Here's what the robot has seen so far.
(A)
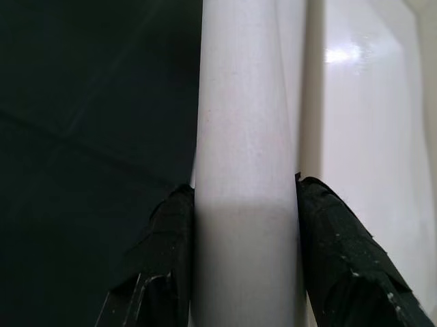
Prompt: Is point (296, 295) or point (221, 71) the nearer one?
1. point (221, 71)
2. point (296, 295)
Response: 2

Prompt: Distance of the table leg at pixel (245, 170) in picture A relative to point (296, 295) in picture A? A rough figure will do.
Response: 4 centimeters

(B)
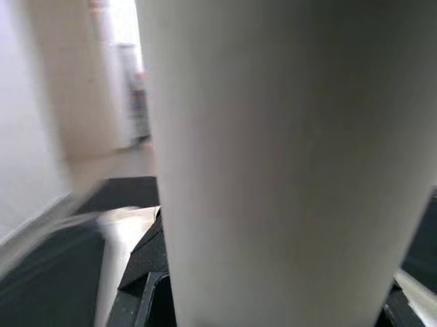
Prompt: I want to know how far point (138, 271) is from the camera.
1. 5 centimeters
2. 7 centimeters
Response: 2

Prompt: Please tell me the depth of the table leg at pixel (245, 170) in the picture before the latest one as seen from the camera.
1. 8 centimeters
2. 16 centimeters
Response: 1

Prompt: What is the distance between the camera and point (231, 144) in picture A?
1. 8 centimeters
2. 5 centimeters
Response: 1

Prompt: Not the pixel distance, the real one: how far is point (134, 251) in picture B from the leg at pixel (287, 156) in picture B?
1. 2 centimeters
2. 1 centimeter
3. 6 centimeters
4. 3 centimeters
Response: 3

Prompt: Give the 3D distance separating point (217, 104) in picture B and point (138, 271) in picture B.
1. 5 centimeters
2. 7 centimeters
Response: 1

